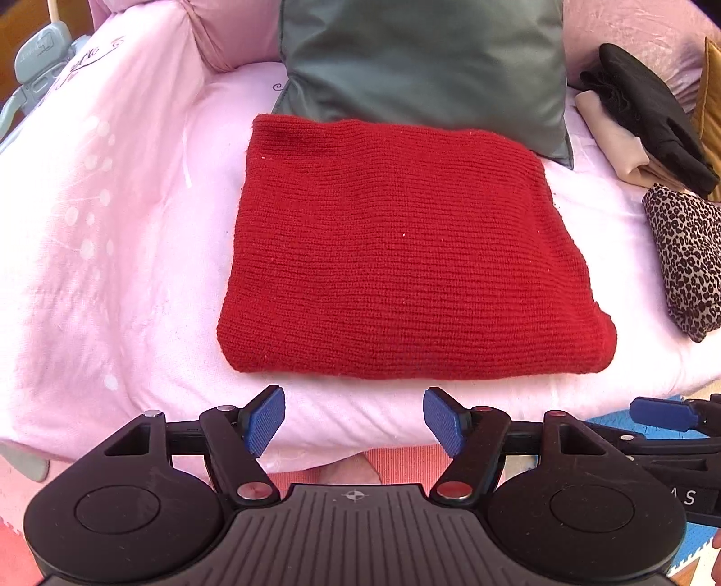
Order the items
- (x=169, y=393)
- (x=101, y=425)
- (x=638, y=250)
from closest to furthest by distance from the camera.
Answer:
(x=101, y=425)
(x=169, y=393)
(x=638, y=250)

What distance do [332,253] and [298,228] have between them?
0.128 feet

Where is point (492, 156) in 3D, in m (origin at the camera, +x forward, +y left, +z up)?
(0.289, -0.136, 0.149)

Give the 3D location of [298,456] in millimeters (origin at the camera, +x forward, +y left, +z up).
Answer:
(279, 53, -138)

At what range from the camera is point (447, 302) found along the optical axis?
238 mm

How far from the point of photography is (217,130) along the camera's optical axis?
376mm

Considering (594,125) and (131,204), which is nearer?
(131,204)

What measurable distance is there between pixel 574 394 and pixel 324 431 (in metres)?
0.244

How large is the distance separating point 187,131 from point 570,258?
46.9 cm

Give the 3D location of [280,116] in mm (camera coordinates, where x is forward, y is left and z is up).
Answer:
(286, 76, 187)

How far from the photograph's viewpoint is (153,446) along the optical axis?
6.7 centimetres

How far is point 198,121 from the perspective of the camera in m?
0.371

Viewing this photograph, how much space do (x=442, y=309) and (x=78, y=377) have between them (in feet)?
1.000

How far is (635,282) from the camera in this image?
32.4 centimetres

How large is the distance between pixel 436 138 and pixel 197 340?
1.023ft

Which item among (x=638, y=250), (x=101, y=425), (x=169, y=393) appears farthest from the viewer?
(x=638, y=250)

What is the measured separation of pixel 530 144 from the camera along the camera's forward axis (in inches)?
14.39

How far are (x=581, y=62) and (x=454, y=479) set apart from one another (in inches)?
24.07

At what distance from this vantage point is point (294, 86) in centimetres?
33.8

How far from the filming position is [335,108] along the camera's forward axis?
346mm

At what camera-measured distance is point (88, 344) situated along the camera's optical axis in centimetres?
21.7

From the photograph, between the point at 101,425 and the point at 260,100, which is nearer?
the point at 101,425

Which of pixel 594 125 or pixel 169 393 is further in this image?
pixel 594 125
